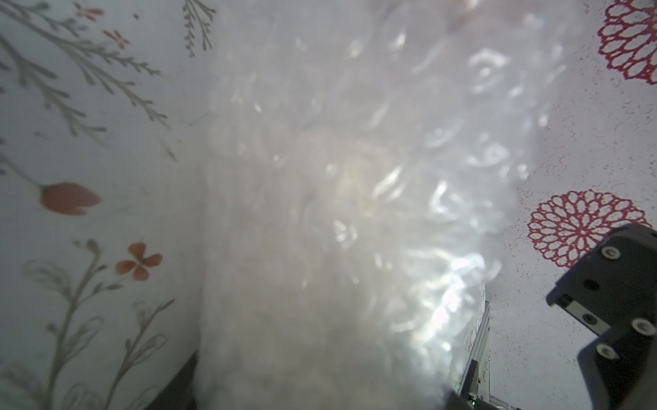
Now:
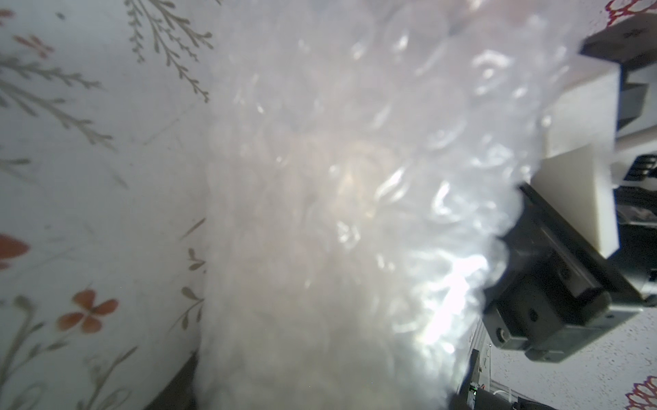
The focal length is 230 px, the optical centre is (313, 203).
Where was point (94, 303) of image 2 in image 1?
[144, 255]
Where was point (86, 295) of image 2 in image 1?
[139, 246]
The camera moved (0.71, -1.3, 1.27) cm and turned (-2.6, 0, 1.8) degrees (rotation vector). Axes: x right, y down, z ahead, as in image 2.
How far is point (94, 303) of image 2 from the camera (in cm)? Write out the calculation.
Same point in image 1: (144, 255)
Lens distortion: small
Without the rotation = (144, 255) rotated by (2.6, 0, -1.8) degrees = (147, 249)
Parallax in y = 249 - 303 = -54 px
Pixels from centre = 249 - 203 = 46 px
Depth = (focal length × move down - pixels from centre × move ahead) / parallax = (230 × (-1.3) - 46 × 1.27) / (-54) = (-299 - 58.42) / (-54) = -357.42 / (-54) = 6.6 cm
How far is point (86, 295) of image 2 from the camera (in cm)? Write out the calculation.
Same point in image 1: (139, 246)
Lens distortion: small
Without the rotation = (139, 246) rotated by (2.6, 0, -1.8) degrees = (142, 241)
Parallax in x = 142 - 86 = 56 px
Pixels from centre = 142 - 313 = -171 px
Depth = (focal length × move right - pixels from centre × move ahead) / parallax = (230 × 0.71 - (-171) × 1.27) / 56 = (163.3 - (-217.17)) / 56 = 380.47 / 56 = 6.8 cm
